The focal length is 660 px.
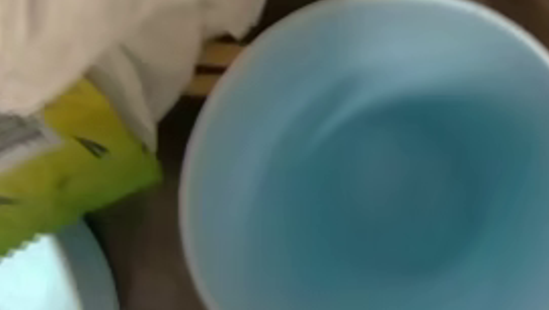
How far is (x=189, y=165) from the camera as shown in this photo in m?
0.124

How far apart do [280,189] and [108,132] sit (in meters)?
0.060

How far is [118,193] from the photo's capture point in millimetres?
180

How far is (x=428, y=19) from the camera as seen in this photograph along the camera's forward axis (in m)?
0.119

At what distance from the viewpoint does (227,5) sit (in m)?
0.197

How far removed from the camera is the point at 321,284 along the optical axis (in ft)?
0.480

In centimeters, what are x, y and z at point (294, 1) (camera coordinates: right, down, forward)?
(0.7, -4.9, 21.0)

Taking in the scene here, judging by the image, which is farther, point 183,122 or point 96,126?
point 183,122

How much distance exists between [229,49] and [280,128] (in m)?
0.076

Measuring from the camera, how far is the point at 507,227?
5.50 inches

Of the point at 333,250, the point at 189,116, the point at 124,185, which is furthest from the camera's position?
the point at 189,116

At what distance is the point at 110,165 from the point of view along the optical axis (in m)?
0.181

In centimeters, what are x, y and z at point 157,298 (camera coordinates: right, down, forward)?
(-3.4, 4.4, 21.3)

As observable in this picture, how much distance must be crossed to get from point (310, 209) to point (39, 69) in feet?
0.259

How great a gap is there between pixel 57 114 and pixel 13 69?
0.015 metres

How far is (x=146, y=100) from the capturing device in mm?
198

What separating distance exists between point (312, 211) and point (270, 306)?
0.121ft

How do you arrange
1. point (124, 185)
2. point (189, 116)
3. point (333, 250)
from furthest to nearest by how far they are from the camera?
point (189, 116) → point (124, 185) → point (333, 250)

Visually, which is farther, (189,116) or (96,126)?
(189,116)

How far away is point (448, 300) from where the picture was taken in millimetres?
141

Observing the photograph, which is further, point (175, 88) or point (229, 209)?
point (175, 88)

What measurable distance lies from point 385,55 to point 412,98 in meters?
0.019

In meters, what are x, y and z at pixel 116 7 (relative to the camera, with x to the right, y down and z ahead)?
(-0.042, -0.040, 0.189)
